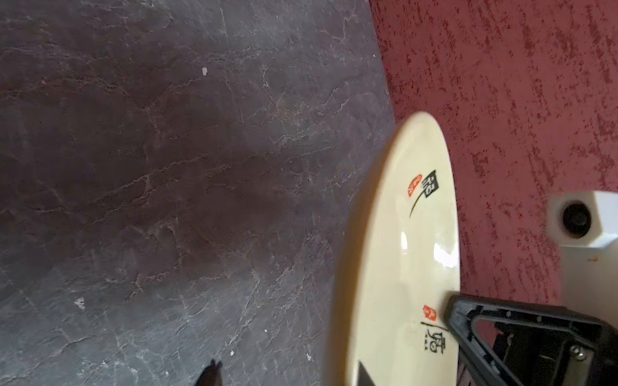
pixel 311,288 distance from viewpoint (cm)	35.8
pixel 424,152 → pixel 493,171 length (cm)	57.1
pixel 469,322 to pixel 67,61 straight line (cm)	25.8
